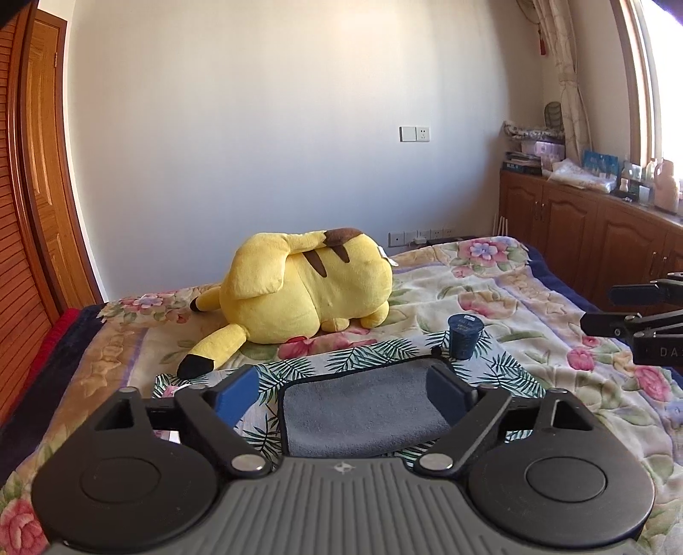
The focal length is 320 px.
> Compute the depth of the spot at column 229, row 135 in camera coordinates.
The depth is 136 cm.
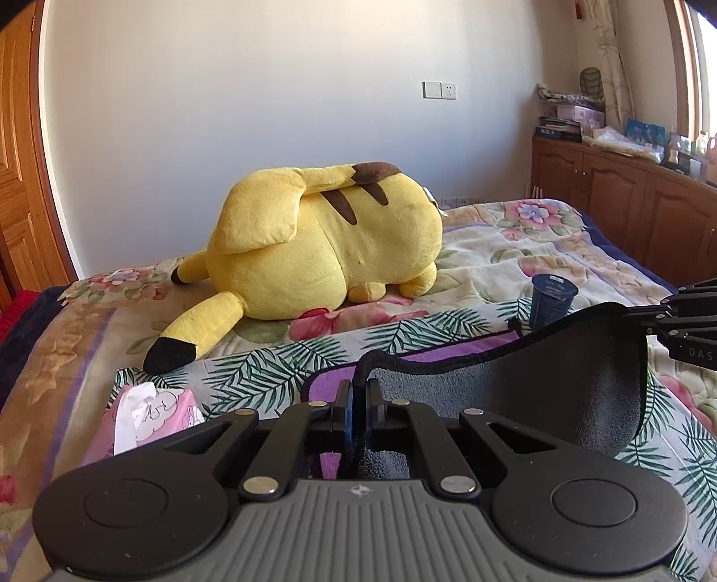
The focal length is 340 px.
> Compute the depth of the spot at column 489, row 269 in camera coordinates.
The depth is 61 cm.
